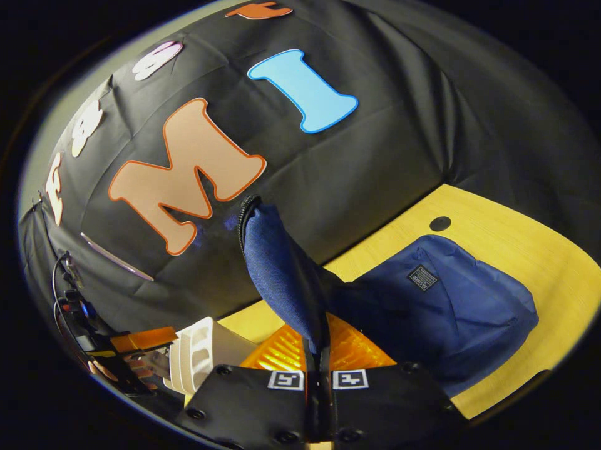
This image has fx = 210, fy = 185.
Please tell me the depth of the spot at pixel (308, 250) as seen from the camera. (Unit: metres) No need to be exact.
0.48

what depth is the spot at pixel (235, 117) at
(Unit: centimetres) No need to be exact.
36

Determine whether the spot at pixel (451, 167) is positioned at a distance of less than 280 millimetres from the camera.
No.

